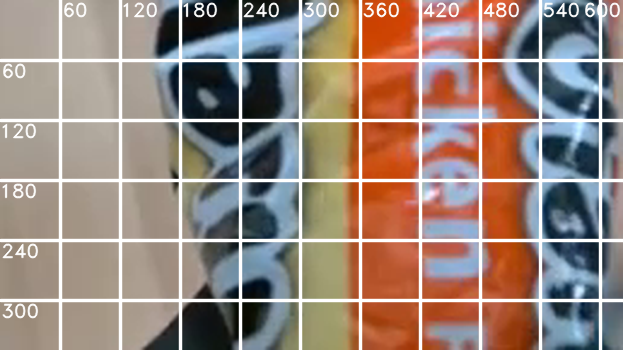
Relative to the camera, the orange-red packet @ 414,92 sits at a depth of 6.5 cm.
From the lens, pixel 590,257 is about 6.8 cm away.
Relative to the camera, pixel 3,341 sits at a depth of 29.0 cm.
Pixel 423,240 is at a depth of 6.5 cm.
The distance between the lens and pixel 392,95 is 6.5 cm.
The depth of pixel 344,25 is 6.6 cm.
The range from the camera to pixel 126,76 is 30.8 cm.
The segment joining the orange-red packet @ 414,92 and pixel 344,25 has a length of 0.8 cm.
